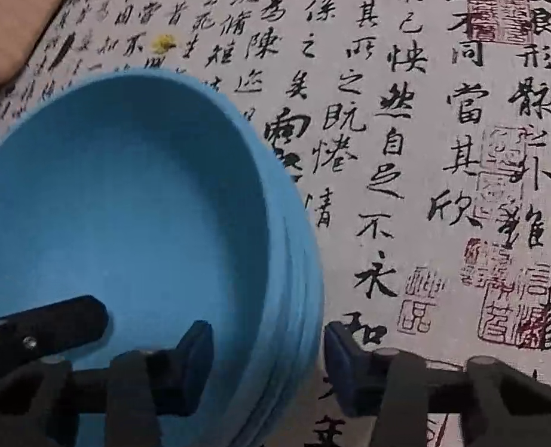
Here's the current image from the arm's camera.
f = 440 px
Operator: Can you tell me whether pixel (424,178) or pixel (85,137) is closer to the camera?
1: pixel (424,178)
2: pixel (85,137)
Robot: 2
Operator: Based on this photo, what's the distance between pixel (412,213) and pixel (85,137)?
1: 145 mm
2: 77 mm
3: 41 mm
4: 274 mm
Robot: 1
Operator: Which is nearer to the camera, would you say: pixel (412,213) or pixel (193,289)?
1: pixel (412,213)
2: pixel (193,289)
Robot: 2
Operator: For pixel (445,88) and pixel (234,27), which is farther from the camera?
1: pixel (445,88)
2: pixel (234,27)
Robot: 2
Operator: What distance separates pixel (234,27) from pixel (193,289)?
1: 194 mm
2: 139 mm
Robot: 1
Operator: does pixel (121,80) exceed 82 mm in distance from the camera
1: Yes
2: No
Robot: 1
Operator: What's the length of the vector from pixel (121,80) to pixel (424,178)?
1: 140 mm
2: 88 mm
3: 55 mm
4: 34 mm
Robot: 1
